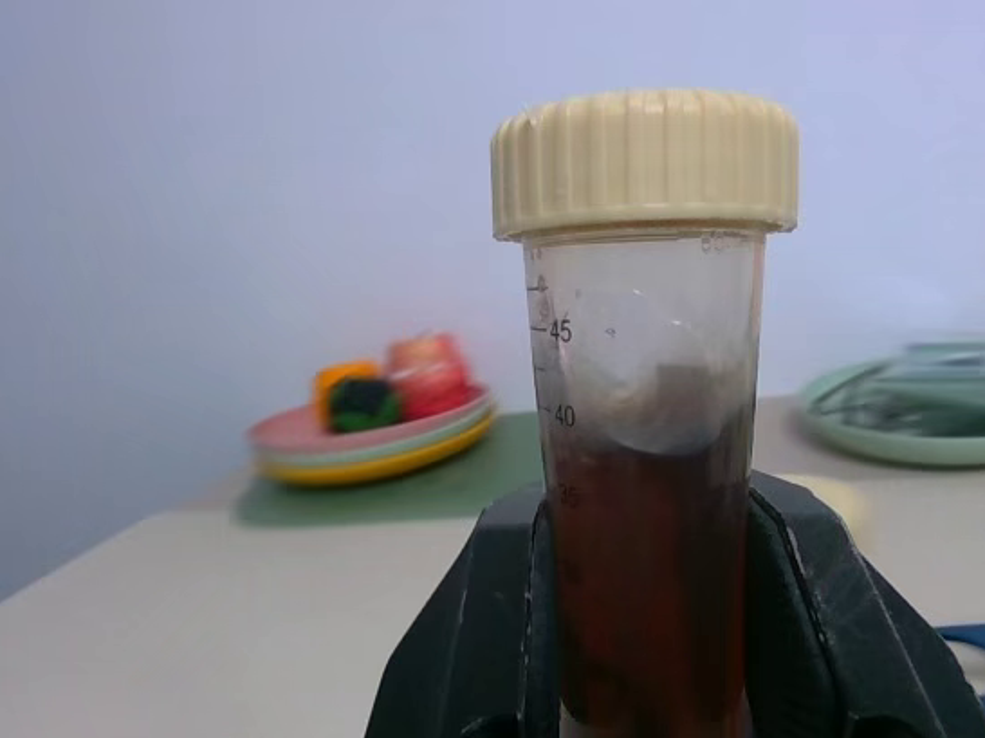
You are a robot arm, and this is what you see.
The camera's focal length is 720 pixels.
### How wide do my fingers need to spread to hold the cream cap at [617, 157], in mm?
12

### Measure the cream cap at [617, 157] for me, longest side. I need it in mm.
31

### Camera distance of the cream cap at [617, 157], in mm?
66

